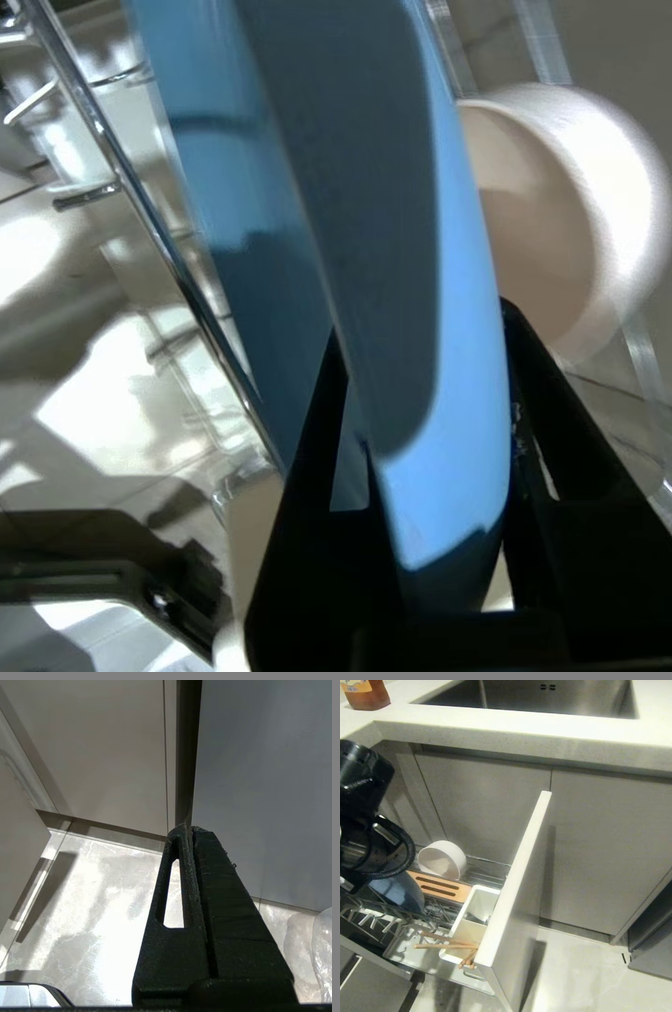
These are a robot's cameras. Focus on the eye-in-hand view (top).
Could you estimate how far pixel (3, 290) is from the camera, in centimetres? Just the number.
74.4
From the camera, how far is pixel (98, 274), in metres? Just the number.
0.753
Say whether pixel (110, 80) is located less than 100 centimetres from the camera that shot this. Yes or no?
Yes
